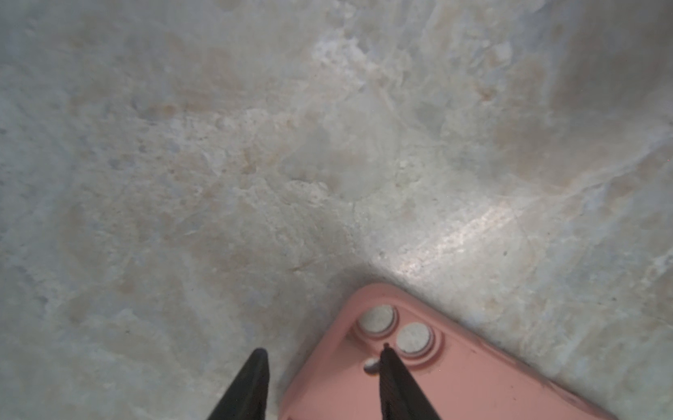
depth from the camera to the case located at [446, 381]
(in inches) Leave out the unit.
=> 4.5
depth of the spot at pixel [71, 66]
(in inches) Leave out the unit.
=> 3.1
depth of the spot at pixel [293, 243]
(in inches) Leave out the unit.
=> 3.8
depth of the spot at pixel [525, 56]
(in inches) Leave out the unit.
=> 3.5
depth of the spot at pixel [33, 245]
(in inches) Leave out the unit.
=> 3.5
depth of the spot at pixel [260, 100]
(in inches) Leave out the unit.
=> 3.4
